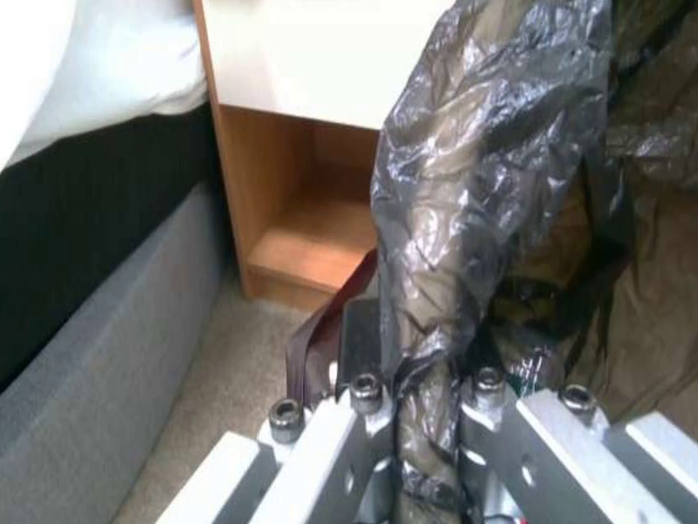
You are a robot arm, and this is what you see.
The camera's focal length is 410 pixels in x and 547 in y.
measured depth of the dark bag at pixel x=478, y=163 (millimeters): 101
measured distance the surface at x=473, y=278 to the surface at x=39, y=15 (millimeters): 280
